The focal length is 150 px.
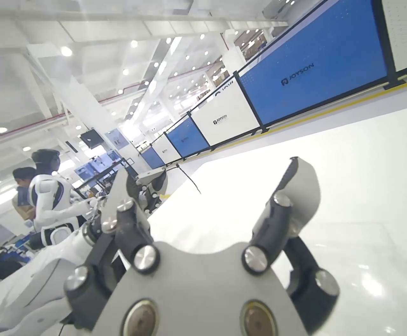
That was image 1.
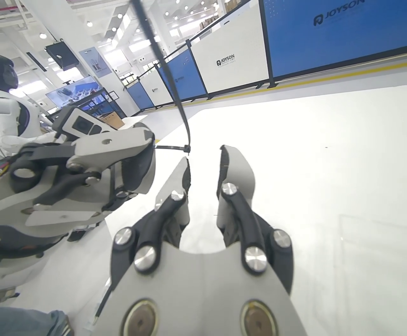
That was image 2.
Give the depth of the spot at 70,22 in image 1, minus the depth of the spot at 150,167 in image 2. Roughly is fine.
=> 3.1 m.
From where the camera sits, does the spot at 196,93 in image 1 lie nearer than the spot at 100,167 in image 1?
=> No.
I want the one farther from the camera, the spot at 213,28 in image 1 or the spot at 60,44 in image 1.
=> The spot at 213,28 in image 1.
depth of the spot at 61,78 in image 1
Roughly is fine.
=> Approximately 3.4 m.
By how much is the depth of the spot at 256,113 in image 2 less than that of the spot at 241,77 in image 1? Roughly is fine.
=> 1.7 m.
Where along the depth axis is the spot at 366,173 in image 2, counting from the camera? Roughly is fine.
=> Approximately 0.2 m.
